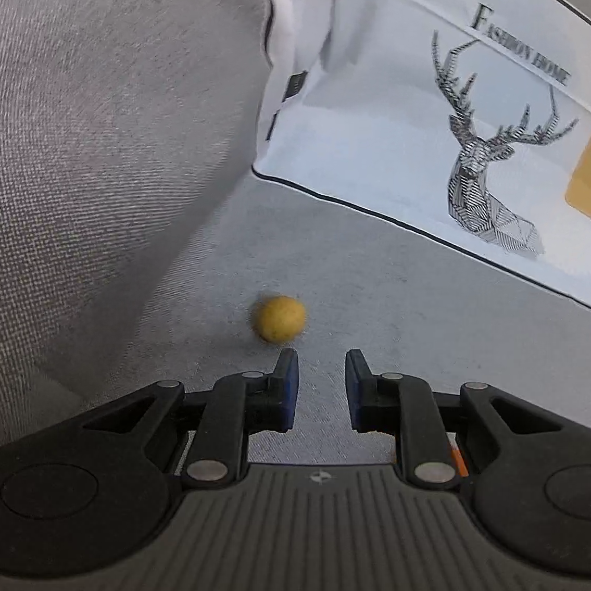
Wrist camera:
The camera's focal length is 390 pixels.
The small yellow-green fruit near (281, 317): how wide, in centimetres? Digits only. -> 2.8
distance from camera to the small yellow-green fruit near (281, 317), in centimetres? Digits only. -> 21.5
